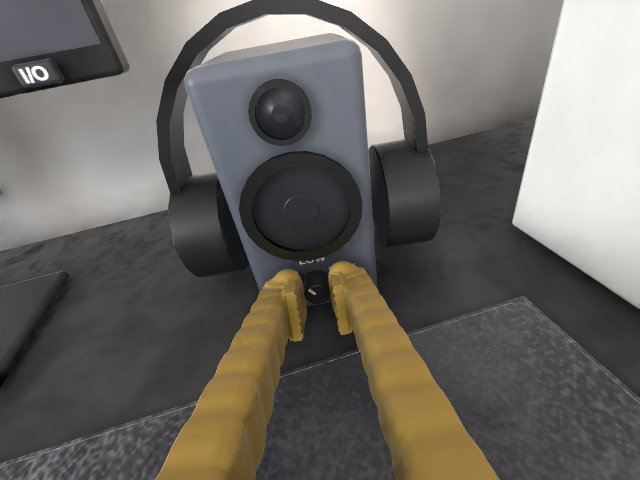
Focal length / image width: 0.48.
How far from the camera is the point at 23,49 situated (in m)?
0.145

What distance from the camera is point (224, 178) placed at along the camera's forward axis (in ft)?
0.636

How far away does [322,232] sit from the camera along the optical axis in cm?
21.9

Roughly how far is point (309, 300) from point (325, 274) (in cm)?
2.3

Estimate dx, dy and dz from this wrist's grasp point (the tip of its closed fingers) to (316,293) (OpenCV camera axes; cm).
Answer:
(-0.1, -0.1, -0.3)

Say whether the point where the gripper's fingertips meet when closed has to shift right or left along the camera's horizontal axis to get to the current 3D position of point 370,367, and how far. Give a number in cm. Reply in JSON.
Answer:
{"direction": "right", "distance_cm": 2.1}

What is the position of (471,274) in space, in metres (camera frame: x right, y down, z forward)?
(0.129, 0.029, 0.269)

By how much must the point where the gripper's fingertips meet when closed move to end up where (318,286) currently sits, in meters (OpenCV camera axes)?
(0.001, -0.007, -0.006)

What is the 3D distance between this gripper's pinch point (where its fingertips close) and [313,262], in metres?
0.024

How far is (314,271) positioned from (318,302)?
0.023m

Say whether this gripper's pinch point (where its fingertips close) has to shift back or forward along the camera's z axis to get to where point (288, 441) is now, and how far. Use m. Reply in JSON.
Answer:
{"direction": "back", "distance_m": 0.049}

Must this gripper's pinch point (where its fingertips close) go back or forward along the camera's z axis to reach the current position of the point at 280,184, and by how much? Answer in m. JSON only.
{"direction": "back", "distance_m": 0.033}

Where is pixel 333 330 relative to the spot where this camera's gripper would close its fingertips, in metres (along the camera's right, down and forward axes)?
(0.012, 0.030, 0.013)

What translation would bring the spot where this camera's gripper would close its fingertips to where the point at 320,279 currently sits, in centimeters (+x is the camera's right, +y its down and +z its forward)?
(0.2, -1.1, -0.2)

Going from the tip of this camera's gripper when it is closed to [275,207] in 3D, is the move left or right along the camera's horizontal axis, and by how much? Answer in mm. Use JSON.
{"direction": "left", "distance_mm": 27}

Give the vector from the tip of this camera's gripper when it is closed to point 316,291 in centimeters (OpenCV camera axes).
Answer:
(-0.1, -0.3, -0.4)

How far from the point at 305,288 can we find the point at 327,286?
0.053 ft

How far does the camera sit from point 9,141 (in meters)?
0.395

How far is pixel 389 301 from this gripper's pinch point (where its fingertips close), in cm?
6.6

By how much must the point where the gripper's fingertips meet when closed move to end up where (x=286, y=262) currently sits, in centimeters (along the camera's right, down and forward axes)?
(-2.3, -2.3, 0.3)
